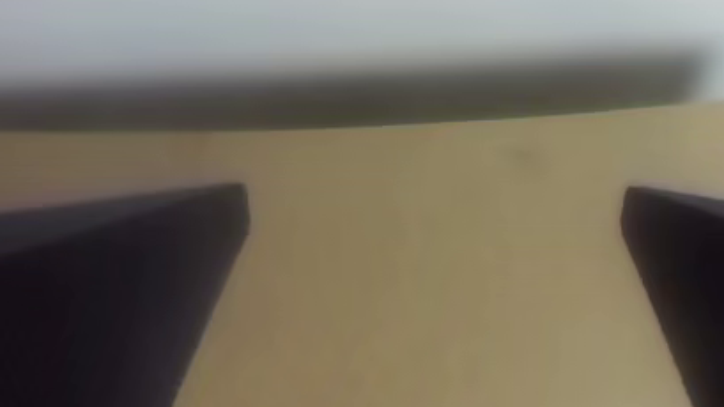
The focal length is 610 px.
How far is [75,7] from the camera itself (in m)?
0.590

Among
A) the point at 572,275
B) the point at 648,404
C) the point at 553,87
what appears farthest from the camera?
the point at 553,87

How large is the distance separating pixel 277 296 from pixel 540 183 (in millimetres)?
230

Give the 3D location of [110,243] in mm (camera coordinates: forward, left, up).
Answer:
(74, 32, -7)

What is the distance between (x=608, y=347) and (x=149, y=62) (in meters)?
0.553

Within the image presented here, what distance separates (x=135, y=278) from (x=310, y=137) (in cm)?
47.2

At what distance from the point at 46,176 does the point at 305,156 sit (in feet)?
0.924

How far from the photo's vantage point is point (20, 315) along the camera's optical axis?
0.058m

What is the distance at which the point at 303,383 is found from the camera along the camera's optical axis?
0.442 metres

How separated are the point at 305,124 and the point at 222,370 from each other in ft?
1.216

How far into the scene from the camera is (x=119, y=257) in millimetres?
76

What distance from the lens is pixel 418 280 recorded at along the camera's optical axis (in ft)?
1.527

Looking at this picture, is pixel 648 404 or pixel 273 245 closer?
pixel 648 404

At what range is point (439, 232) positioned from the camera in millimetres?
481

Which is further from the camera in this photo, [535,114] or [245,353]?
[535,114]

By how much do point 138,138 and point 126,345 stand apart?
0.541m

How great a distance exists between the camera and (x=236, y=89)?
69.3cm

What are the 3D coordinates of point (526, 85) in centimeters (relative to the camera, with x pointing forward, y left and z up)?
(66.0, -18.6, 13.0)

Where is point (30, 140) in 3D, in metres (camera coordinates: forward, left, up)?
(0.602, 0.367, 0.047)

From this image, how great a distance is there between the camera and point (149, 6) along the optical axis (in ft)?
1.907

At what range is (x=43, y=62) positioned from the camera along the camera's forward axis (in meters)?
0.676

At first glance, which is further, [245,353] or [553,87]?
[553,87]

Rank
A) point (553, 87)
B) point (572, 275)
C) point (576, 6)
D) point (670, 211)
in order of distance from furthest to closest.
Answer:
1. point (553, 87)
2. point (576, 6)
3. point (572, 275)
4. point (670, 211)
